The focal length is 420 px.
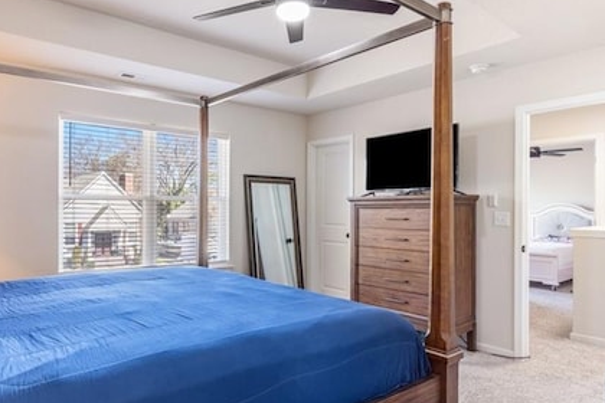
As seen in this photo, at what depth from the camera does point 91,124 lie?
3.65 m

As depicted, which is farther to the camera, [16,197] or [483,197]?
[483,197]

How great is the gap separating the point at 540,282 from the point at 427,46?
482 cm

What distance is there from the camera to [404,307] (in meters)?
3.82

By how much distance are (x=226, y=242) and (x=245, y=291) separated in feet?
8.51

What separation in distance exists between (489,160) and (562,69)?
86 cm

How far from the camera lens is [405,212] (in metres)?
3.83

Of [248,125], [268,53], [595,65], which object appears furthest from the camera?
[248,125]

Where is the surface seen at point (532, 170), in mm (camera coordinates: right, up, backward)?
(4100, 556, -8265)

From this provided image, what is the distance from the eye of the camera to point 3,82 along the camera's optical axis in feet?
10.2

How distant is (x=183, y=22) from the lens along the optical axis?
3273 mm

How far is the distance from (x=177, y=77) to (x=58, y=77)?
1.30m

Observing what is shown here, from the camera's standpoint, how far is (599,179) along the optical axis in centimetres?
665

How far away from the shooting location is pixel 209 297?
1952mm

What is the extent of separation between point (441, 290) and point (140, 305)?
1272mm

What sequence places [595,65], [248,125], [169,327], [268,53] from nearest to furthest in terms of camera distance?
[169,327]
[595,65]
[268,53]
[248,125]

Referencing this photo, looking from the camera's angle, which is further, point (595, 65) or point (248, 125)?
point (248, 125)

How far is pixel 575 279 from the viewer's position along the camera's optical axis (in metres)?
4.41

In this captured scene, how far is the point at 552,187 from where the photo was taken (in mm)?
8136

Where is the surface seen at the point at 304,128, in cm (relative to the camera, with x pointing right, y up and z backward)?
(-1, 94, -549)

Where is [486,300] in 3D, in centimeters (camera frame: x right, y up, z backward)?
(158, -88, -393)

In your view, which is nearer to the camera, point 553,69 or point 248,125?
point 553,69

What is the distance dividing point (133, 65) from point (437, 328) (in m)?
2.95
